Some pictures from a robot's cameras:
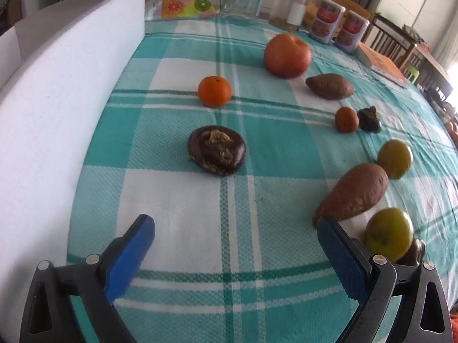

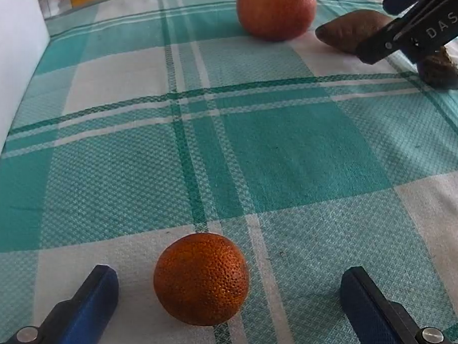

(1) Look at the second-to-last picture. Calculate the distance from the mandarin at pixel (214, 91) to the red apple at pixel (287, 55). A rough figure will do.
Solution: 121 mm
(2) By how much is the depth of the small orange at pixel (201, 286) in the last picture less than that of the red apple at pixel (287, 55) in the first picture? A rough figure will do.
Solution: 141 mm
